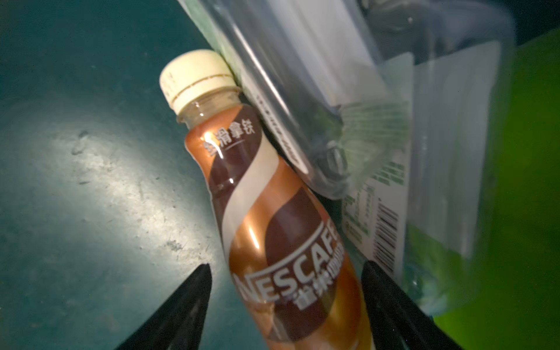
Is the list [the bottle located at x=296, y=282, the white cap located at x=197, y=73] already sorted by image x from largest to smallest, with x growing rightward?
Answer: Yes.
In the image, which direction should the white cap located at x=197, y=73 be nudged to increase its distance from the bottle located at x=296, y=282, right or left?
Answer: Left.
